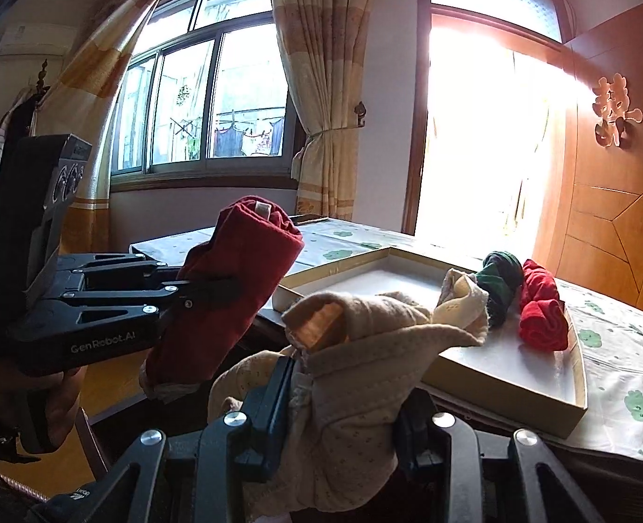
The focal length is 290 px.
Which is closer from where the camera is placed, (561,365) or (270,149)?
(561,365)

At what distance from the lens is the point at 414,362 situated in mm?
84

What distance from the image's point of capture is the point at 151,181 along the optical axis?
158.1 centimetres

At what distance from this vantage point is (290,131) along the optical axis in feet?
4.330

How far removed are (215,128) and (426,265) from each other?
153.0cm

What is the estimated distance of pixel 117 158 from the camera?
5.761 ft

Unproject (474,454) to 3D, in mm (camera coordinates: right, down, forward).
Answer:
(39, 49, 54)

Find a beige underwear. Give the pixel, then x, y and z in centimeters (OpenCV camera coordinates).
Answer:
[356,361], at (1.1, 3.0, 8.4)

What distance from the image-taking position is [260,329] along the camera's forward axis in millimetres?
256

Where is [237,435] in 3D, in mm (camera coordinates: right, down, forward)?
(-24, 48, 68)

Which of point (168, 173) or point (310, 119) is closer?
point (310, 119)

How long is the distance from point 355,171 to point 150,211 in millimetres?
1304

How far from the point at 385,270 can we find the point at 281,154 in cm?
114.8

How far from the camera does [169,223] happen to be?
1.591 m

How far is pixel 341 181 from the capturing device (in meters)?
1.252

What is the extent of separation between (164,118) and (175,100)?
0.476 feet

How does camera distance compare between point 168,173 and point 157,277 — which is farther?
point 168,173

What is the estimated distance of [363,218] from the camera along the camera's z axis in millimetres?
1314
